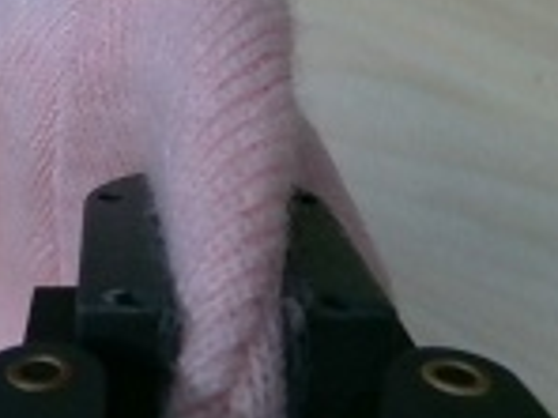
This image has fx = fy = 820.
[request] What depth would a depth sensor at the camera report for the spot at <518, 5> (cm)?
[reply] Approximately 24.6 cm
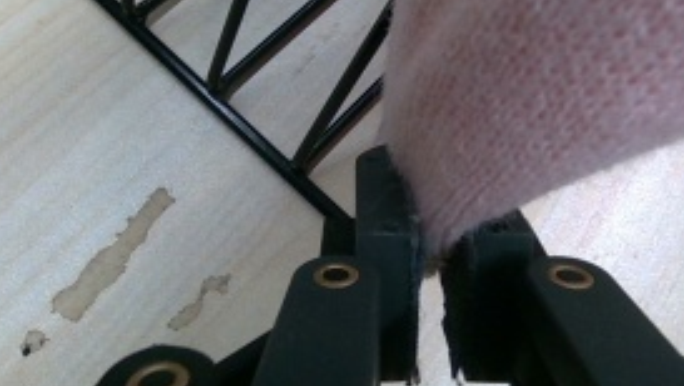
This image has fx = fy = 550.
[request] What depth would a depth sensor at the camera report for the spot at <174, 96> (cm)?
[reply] Approximately 15.2 cm
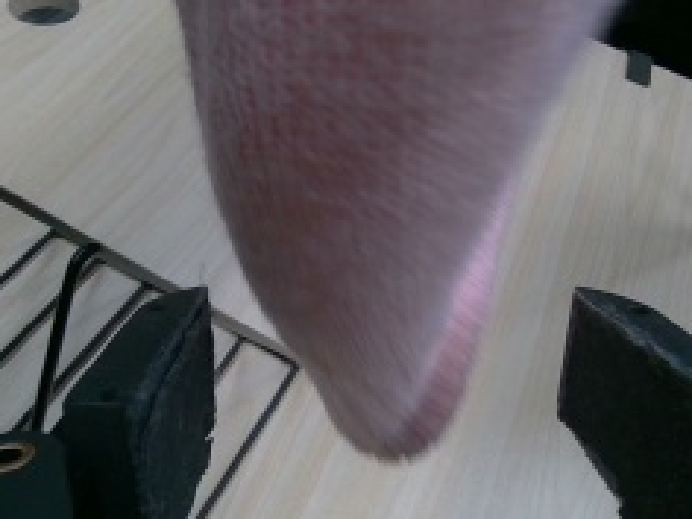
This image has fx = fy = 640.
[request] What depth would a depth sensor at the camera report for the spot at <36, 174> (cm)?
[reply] Approximately 38.1 cm
